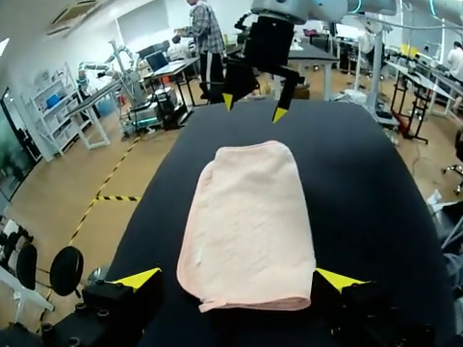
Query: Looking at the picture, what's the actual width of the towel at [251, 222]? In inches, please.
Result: 8.6 inches
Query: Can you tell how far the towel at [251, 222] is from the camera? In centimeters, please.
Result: Its depth is about 34.5 centimeters.
